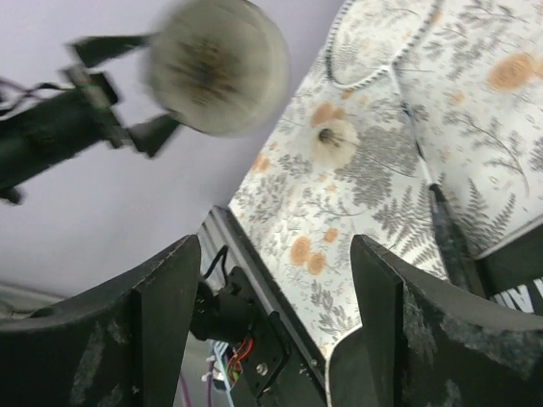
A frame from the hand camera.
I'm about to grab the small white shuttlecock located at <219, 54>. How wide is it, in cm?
Maybe 6.6 centimetres.

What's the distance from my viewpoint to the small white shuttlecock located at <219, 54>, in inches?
Around 7.4 inches.

